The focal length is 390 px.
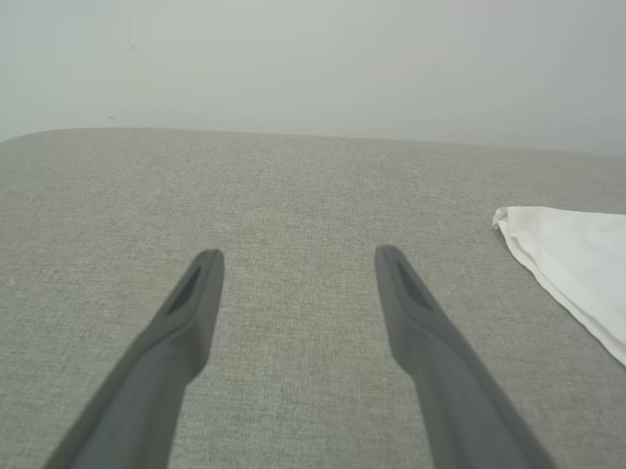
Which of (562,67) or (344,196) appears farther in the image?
(562,67)

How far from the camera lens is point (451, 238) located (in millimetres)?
257

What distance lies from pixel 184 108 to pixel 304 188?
1.260 ft

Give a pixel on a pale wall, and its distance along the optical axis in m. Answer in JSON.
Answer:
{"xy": [319, 41], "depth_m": 0.521}

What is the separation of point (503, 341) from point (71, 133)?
1.502 ft

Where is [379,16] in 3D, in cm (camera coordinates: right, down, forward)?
(8.8, -28.8, 49.8)

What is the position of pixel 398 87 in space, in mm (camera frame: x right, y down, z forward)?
(123, -213, 550)

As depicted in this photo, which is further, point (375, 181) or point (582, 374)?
point (375, 181)

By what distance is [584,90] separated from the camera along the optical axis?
53.1cm

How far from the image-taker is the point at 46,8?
522mm

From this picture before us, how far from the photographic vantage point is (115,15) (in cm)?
52.1

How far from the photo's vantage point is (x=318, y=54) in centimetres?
53.2

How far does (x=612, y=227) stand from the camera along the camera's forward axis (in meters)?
0.25

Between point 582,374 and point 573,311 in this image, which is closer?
point 582,374

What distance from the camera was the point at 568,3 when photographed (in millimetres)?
469

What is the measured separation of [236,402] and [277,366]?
2.4 cm

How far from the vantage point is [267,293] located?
215 mm

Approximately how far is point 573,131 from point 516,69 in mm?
142
